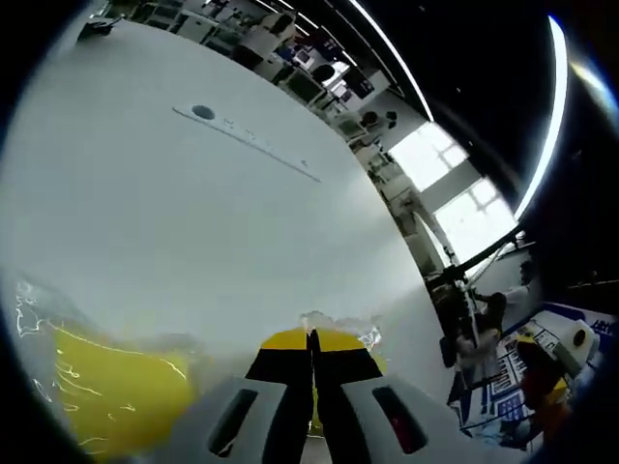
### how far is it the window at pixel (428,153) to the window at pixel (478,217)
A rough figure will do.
2128 mm

